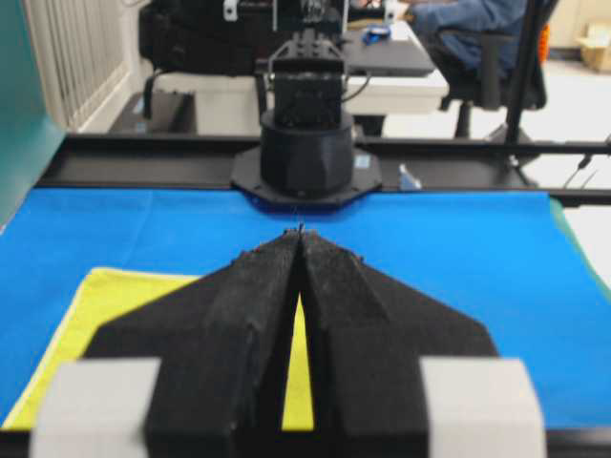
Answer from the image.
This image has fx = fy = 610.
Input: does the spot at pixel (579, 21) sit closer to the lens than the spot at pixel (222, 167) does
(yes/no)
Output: no
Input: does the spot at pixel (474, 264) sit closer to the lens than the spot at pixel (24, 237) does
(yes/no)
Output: yes
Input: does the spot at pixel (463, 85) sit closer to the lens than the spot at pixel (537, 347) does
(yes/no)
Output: no
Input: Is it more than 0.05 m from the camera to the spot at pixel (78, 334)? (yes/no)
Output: yes
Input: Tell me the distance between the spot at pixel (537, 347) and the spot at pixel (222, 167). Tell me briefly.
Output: Around 0.839 m.
